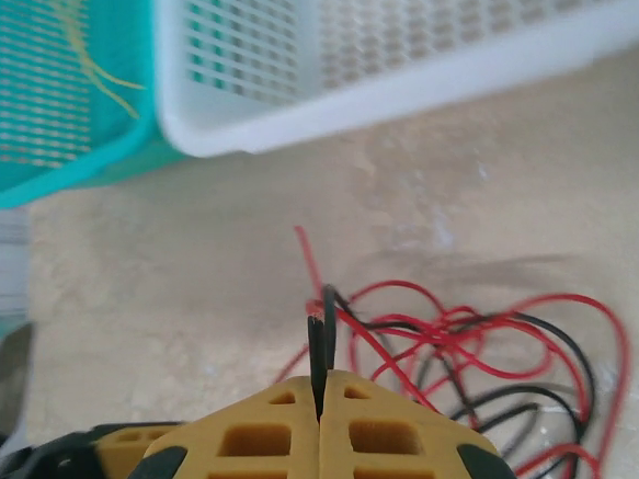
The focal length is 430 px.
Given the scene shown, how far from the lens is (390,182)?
0.28 metres

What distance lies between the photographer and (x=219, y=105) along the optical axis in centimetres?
25.2

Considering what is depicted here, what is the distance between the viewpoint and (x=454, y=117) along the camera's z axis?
0.835 ft

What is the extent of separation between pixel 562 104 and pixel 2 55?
18.79 inches

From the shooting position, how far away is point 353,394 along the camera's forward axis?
8.3 cm

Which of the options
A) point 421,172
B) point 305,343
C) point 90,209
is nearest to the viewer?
point 421,172

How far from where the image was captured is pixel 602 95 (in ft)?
0.70

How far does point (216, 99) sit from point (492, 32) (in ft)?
0.53

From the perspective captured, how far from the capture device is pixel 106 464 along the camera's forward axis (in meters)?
0.18

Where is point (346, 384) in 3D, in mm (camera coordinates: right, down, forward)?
(5, 29, 86)

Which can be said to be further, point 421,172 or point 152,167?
point 152,167

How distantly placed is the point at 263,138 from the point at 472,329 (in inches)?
6.06

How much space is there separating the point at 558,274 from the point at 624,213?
4.2 cm

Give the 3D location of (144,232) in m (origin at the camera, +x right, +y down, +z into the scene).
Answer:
(-0.170, -0.006, 0.416)

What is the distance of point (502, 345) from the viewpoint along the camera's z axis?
23.4 cm

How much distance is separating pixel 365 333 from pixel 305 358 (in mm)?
55

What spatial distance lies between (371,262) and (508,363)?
98 millimetres

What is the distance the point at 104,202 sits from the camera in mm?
458

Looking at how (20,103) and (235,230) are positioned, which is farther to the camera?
(20,103)

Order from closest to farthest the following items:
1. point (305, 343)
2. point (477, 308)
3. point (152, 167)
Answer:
point (477, 308) → point (305, 343) → point (152, 167)

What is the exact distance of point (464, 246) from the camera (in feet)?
0.81

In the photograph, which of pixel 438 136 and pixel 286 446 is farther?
pixel 438 136

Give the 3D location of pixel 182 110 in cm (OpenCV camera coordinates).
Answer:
(-7.5, -7.1, 23.5)
